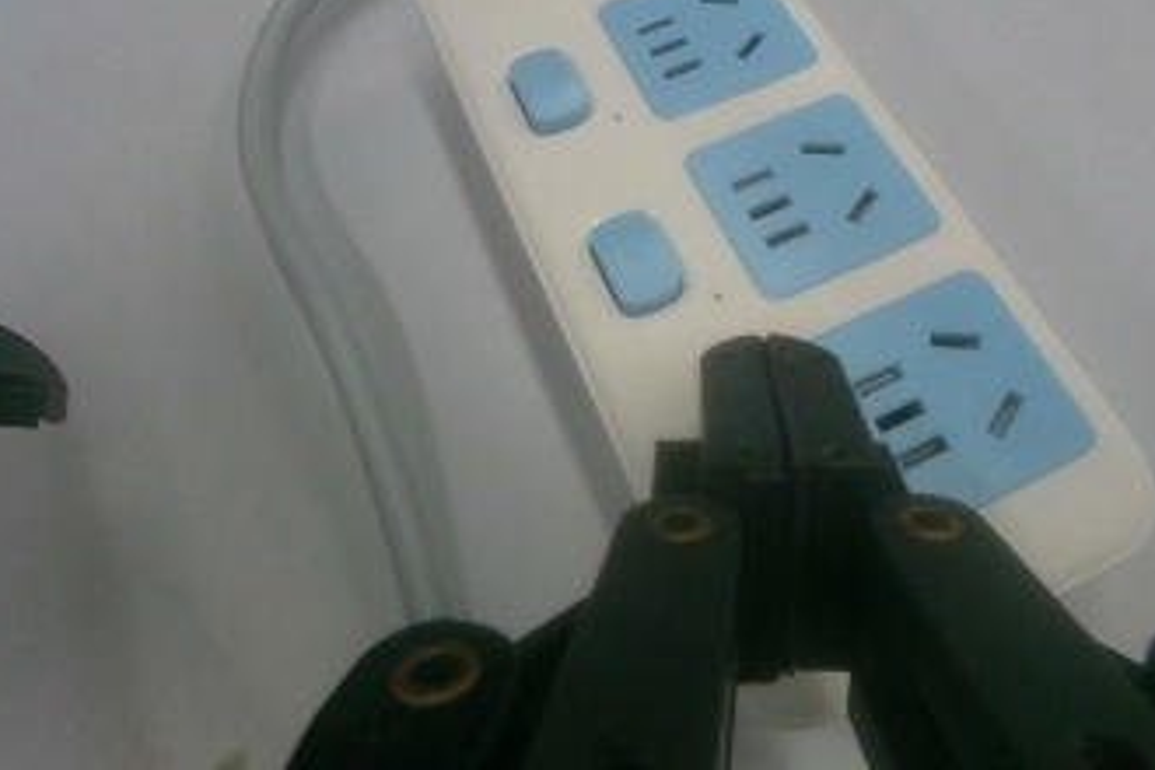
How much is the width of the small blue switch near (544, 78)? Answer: 1.2 centimetres
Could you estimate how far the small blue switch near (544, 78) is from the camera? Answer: 14.2 centimetres
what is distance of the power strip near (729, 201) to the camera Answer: 13.2 centimetres
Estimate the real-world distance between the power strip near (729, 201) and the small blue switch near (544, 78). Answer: 4.3 centimetres
